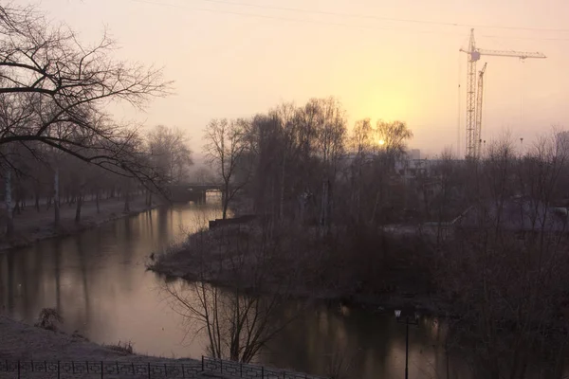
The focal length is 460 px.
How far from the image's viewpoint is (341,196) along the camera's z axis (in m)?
24.4

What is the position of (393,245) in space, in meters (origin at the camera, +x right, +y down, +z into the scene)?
(4.83, 2.51, 20.66)

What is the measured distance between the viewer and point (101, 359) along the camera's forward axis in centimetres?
842

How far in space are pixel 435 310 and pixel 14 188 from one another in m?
25.1

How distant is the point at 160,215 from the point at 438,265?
2802 centimetres

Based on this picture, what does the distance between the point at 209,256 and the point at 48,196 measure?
84.8ft

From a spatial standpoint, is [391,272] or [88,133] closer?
[88,133]

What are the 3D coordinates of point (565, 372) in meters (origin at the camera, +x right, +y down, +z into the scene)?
(7.00, 4.57, 11.56)

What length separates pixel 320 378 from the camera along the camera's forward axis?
6.48m

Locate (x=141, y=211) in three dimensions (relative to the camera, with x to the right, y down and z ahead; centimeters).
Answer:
(-1354, 211, 4409)

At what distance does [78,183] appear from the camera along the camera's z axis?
113 feet

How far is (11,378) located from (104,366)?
1.38m

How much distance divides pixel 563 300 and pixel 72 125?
52.4ft

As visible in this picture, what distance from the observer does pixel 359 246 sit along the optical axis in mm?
20078

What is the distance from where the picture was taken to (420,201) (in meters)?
29.6

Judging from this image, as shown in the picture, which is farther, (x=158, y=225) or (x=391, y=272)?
(x=158, y=225)

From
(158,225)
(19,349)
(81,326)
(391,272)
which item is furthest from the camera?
(158,225)

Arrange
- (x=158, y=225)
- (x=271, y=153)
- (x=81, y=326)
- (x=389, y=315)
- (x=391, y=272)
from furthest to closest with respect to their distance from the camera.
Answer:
(x=158, y=225), (x=271, y=153), (x=391, y=272), (x=389, y=315), (x=81, y=326)

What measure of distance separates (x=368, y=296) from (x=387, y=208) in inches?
334

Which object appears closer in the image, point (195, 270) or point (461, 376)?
point (461, 376)

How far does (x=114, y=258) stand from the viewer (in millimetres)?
22906

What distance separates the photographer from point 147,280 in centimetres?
1908

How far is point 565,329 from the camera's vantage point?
13664 millimetres
